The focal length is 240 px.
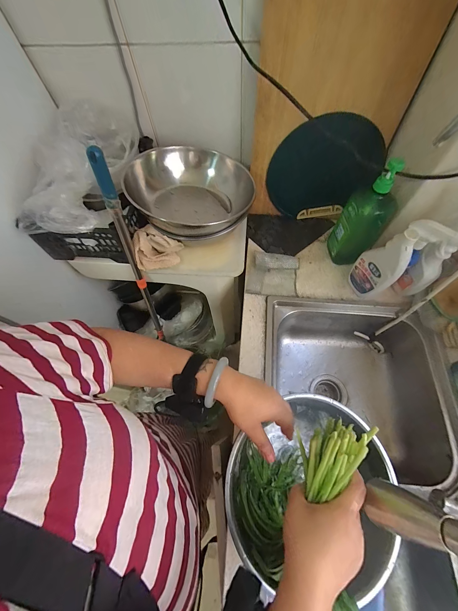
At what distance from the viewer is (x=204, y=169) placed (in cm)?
62.5

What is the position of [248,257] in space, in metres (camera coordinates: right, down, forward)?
(0.058, -0.142, 0.706)

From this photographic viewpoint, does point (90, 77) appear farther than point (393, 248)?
Yes

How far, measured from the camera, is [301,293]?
0.671m

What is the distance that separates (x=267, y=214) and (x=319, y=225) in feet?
0.561

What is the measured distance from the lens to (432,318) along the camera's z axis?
24.40 inches

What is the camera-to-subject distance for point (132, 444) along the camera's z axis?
0.932 feet

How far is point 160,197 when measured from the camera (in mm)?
654

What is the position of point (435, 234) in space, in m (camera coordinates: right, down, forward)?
(0.426, -0.147, 0.496)

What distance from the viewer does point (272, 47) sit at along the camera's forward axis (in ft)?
1.684

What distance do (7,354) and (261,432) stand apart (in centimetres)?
31.5

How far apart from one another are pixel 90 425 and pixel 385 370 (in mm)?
795

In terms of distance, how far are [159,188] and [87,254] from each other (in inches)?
10.30

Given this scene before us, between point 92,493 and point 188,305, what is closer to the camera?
point 92,493

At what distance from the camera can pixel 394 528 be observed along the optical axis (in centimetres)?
28.1

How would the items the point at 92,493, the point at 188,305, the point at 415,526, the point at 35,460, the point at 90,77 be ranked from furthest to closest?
the point at 188,305
the point at 90,77
the point at 415,526
the point at 92,493
the point at 35,460

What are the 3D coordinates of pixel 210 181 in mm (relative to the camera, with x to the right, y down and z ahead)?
(-51, -336, 653)

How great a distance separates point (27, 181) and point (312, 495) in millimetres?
877

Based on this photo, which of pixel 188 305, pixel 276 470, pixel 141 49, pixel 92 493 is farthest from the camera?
pixel 188 305

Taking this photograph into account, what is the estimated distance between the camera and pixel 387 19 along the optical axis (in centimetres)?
44.8

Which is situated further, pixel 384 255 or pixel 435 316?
pixel 435 316

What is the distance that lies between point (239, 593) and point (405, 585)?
575 mm

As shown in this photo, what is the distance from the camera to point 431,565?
1.738 feet
